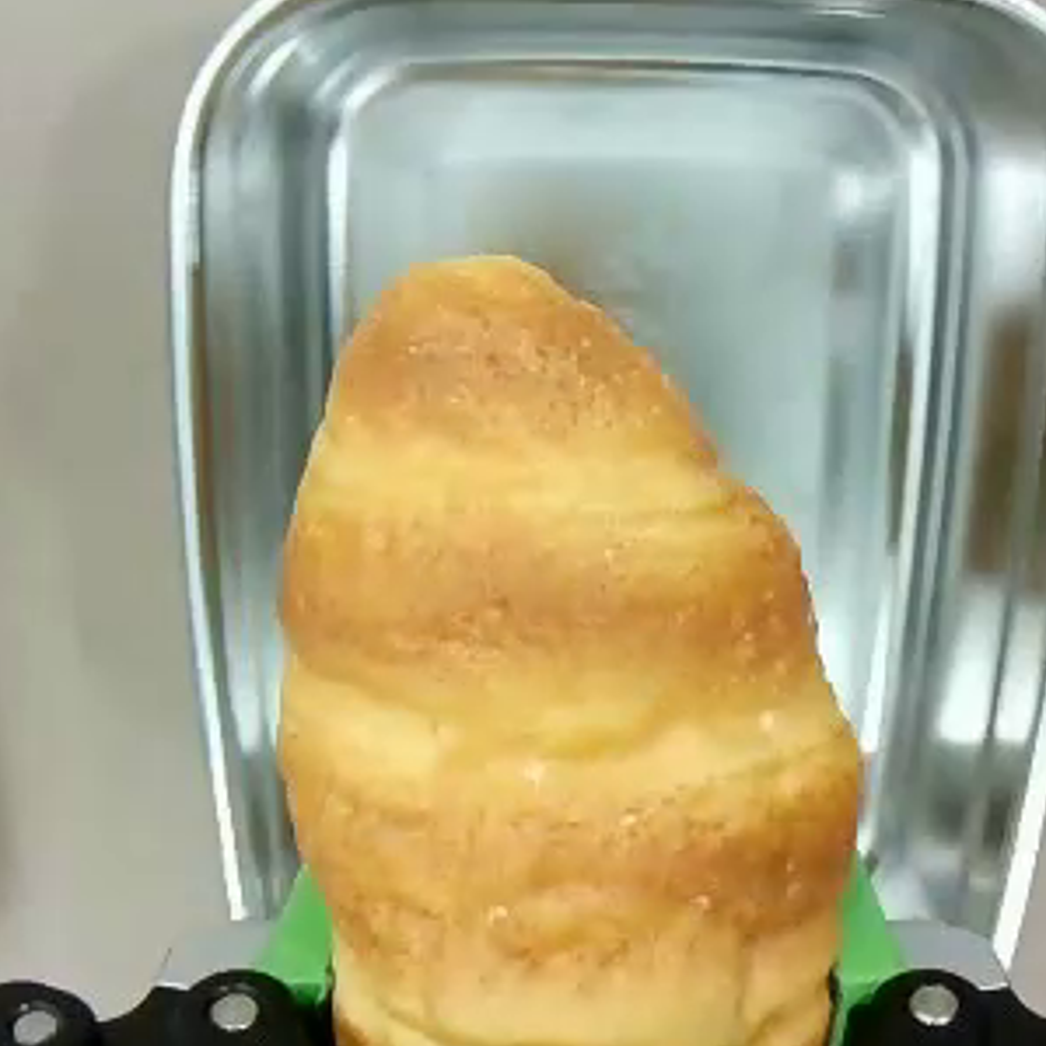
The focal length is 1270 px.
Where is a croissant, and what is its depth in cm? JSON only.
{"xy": [561, 722], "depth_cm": 9.4}
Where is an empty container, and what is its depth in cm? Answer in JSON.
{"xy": [648, 78], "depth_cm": 20.2}
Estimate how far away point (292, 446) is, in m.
0.198
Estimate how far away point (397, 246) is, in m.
0.210
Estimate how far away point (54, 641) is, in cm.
23.1
